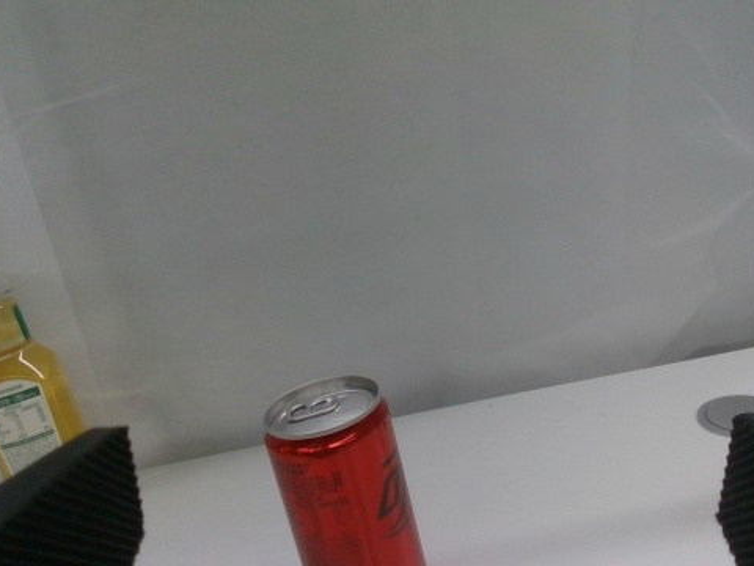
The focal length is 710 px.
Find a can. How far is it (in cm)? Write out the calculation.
Position in the image: (343, 474)
Edges: (281, 495), (403, 465)
Size in the image = sqrt((403 - 281)**2 + (495 - 465)**2) = 126 px
Physical size ~ 5.5 cm
Depth = focal length * physical size / size in the image = 710 * 5.5 / 126 = 31.0 cm
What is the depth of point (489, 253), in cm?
60.3
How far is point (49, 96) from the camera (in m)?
0.55
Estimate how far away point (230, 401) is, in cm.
62.9
